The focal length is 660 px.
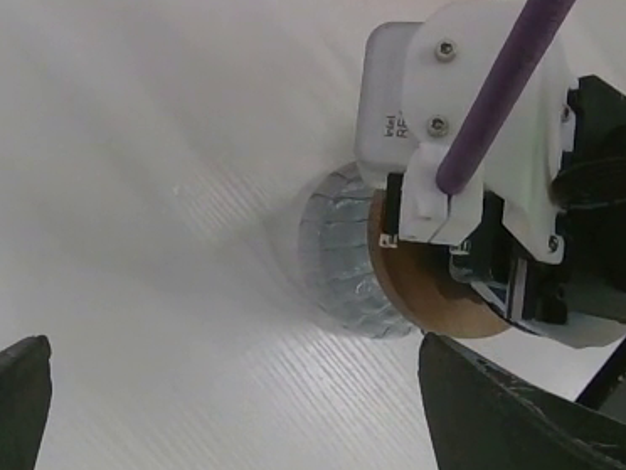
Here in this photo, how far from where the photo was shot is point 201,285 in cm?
37.6

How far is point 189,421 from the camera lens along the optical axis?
36.1 centimetres

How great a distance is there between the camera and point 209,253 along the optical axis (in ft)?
1.25

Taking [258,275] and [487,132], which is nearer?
[487,132]

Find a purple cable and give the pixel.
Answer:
[549, 12]

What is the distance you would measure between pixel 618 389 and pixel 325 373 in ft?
0.78

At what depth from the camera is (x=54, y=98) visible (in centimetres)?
35.5

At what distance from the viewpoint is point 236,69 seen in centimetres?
40.4

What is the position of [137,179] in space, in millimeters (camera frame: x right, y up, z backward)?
(-100, 32, -368)

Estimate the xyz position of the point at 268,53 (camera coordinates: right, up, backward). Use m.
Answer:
(-0.029, 0.113, -0.415)

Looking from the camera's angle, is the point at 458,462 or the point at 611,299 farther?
the point at 611,299

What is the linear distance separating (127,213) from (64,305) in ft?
0.20

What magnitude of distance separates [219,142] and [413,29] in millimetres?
229

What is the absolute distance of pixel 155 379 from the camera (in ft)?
1.17

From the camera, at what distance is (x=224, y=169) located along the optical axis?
392 mm

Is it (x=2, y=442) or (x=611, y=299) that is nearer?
(x=2, y=442)

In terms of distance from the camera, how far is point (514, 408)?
0.10 m

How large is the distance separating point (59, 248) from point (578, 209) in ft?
0.84
